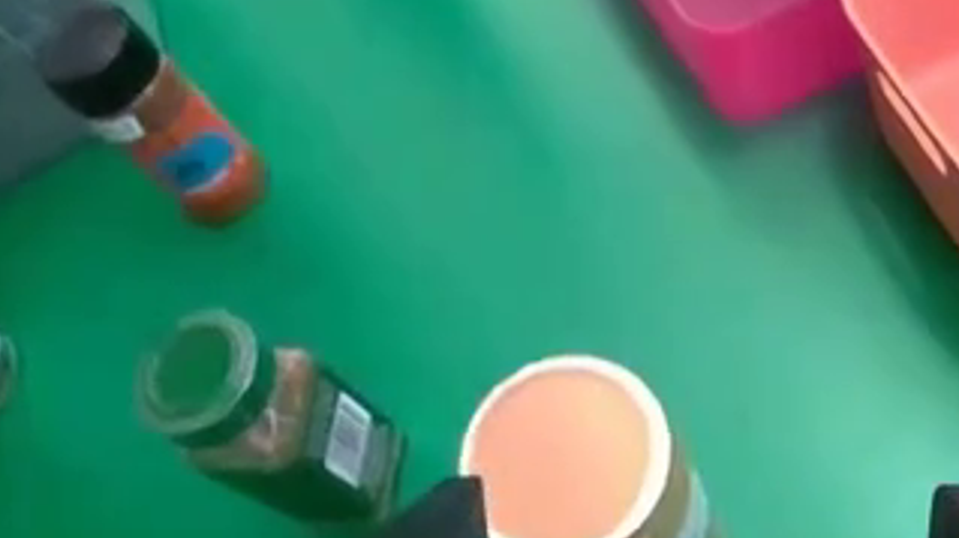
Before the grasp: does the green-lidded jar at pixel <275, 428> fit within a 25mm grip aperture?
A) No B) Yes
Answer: A
